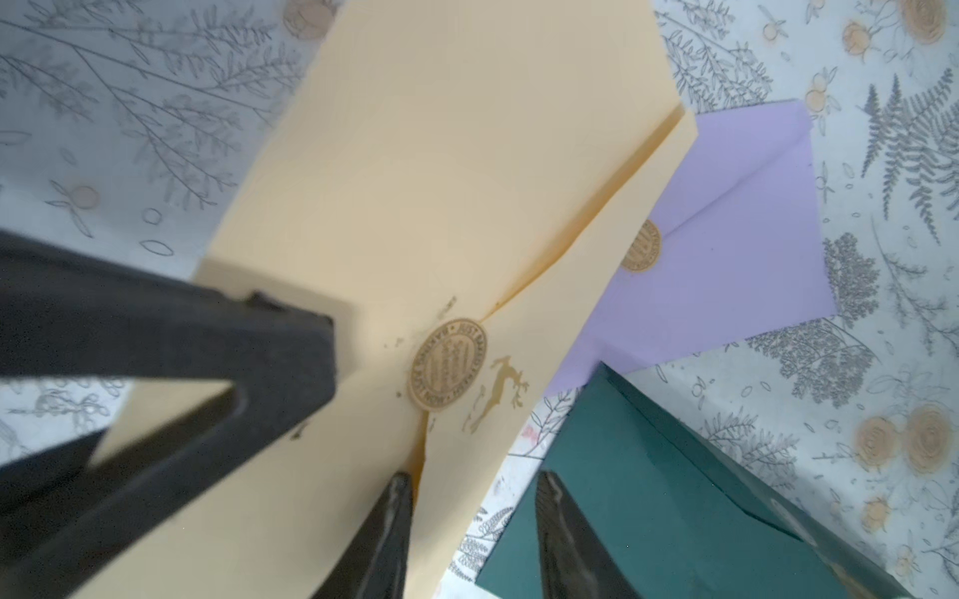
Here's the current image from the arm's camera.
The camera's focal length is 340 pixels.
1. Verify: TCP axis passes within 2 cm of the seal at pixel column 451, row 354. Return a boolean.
false
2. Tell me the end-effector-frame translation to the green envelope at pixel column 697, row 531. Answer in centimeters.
11.1 to the right, then 8.5 down, then 4.1 forward
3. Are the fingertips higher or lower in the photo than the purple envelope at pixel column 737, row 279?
lower
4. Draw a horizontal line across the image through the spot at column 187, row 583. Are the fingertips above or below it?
above
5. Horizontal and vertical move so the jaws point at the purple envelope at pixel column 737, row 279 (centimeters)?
13.5 to the right, then 1.9 up
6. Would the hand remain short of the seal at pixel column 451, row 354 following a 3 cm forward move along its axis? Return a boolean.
false
